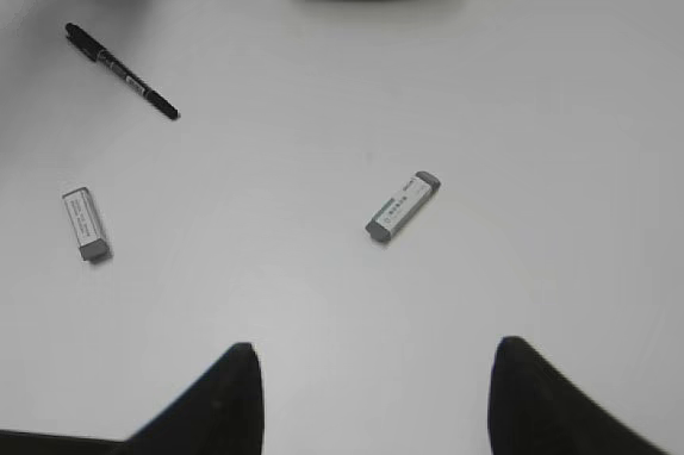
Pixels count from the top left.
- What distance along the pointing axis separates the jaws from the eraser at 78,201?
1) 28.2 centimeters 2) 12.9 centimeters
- 1
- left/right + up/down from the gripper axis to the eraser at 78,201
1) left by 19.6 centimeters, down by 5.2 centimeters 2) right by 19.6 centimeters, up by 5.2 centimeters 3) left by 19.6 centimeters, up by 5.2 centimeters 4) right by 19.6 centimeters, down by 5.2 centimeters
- 1
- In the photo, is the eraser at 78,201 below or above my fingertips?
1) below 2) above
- 2
